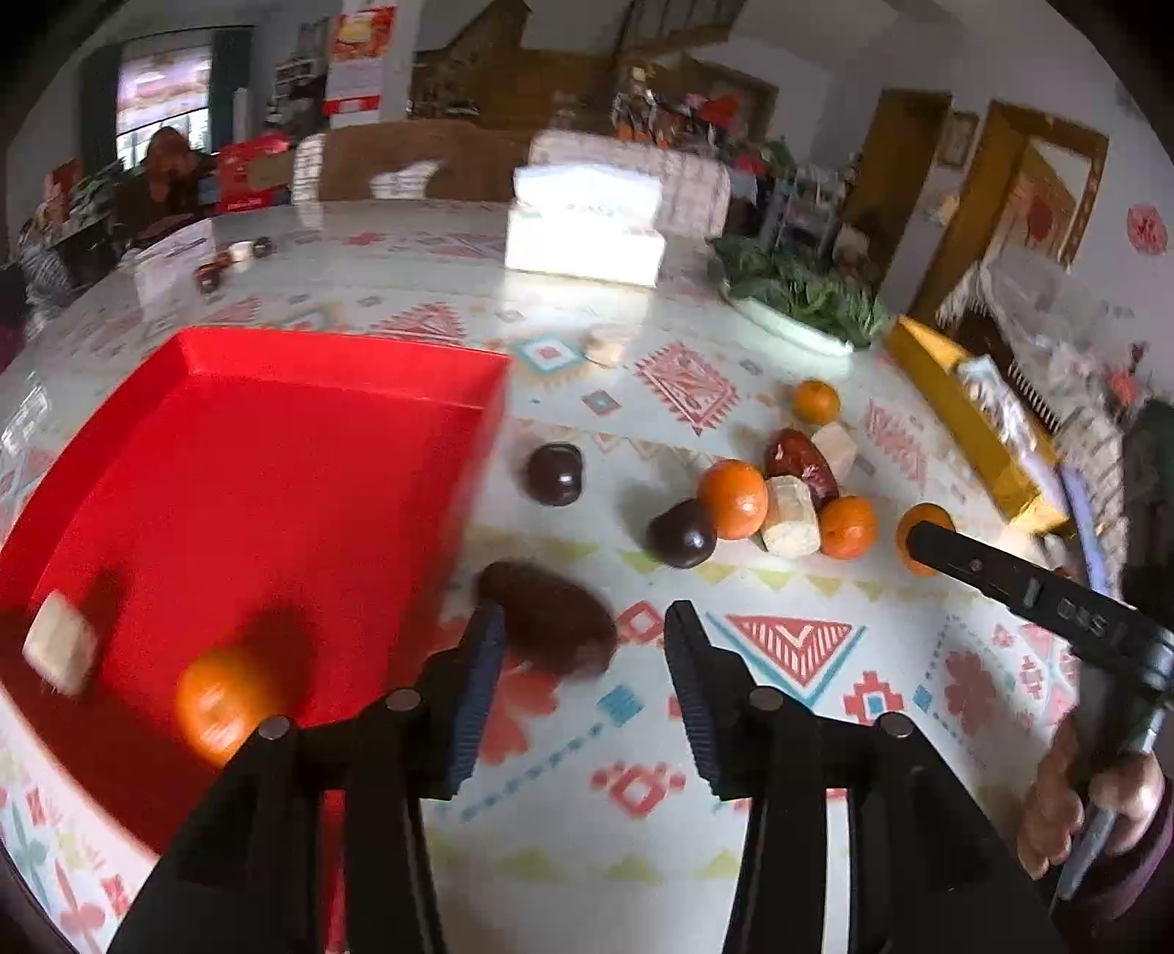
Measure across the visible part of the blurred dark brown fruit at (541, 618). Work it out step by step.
Physical size ≈ 5.3 cm
Edge pixels: (474, 585), (614, 654)
Size in pixels = √((614 - 474)² + (654 - 585)²) = 156 px
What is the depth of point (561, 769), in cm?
11.9
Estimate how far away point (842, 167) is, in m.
2.48
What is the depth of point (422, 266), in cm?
34.2
